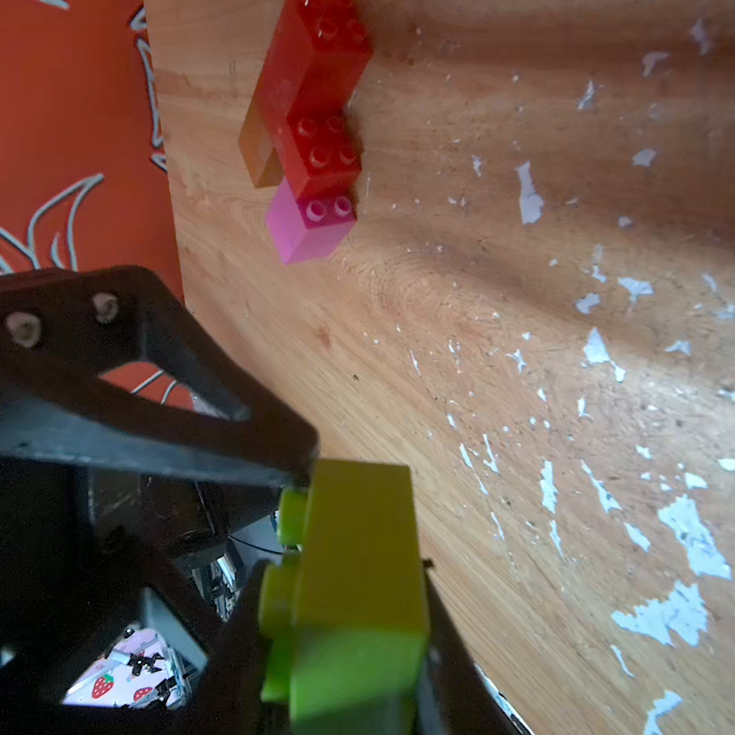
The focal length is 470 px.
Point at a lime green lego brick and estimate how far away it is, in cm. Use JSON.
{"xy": [360, 580], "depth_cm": 7.3}
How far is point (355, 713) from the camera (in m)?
0.072
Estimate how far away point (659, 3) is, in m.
0.119
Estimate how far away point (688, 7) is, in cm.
11.4
